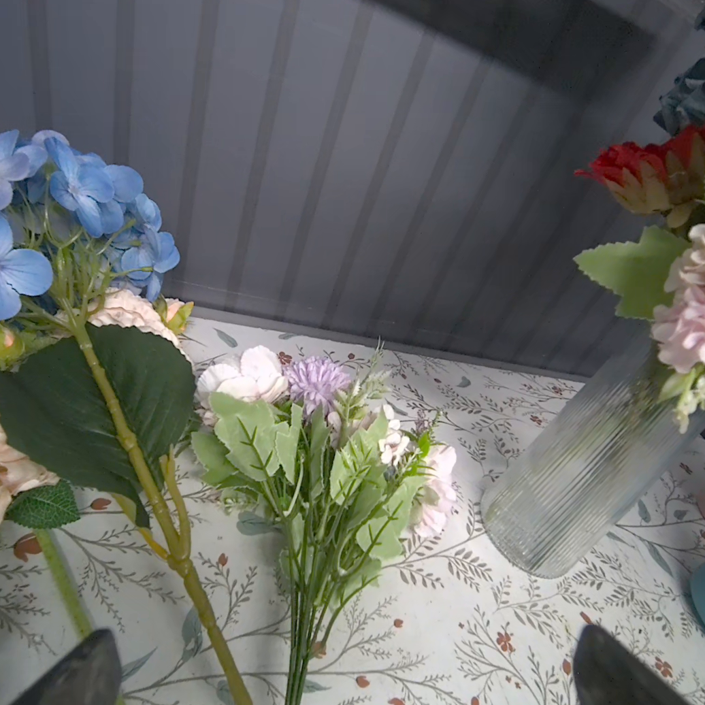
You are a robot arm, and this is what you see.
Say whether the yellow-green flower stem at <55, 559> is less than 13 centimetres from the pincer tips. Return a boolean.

False

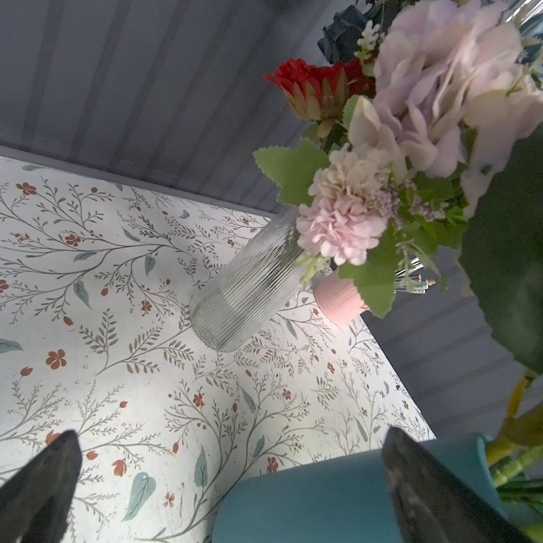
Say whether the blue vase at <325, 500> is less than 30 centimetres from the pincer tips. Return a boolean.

True

